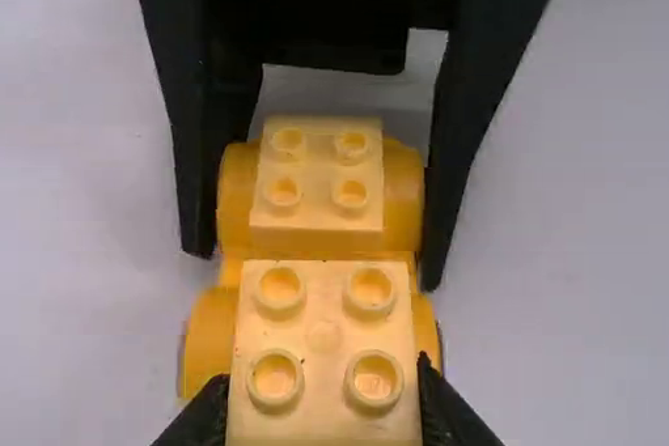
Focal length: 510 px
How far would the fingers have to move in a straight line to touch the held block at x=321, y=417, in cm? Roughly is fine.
It's 1 centimetre.

